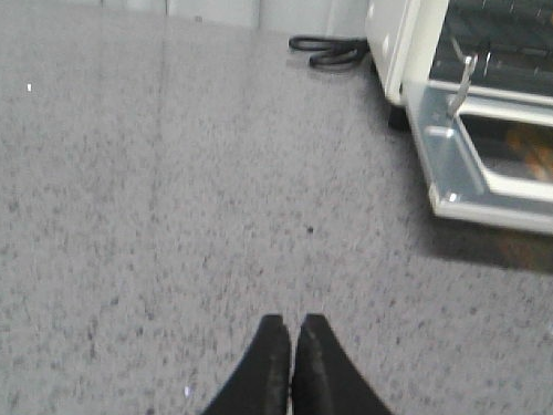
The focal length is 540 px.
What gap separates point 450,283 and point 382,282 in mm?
33

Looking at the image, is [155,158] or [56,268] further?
[155,158]

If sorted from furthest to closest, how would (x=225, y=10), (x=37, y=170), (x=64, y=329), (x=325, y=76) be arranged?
(x=225, y=10) → (x=325, y=76) → (x=37, y=170) → (x=64, y=329)

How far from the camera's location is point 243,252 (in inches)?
9.93

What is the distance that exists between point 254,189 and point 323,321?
0.664 ft

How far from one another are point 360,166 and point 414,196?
1.70 inches

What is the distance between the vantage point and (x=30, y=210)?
0.262 m

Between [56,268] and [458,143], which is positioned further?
[458,143]

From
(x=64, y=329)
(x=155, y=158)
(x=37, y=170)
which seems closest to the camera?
(x=64, y=329)

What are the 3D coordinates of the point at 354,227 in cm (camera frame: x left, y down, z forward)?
(-4.1, 1.0, 28.1)

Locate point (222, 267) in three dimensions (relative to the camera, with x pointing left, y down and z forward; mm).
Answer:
(24, 26, 241)

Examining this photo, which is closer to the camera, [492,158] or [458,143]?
[458,143]

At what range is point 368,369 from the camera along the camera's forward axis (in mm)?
200

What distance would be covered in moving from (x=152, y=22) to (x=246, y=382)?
0.561 metres

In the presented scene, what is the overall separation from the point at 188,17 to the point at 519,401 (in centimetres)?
54.6

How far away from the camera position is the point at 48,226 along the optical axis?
0.832ft

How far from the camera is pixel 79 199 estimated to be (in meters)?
0.275

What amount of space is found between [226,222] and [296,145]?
10.7cm

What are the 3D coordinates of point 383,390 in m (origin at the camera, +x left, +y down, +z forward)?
(-0.038, 0.064, 0.193)

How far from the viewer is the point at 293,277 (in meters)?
0.240

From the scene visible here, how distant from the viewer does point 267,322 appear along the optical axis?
0.107 metres

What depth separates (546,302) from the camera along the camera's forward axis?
9.64 inches

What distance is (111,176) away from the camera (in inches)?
11.74
